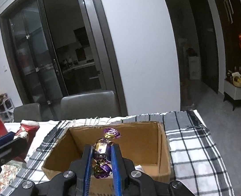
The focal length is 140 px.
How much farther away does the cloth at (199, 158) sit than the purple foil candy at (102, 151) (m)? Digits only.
0.21
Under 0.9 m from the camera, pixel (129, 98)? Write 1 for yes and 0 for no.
0
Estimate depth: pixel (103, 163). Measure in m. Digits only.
0.11
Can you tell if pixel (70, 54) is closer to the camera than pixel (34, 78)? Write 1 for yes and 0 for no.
0
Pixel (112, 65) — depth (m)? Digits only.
1.34
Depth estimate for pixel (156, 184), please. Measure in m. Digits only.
0.07
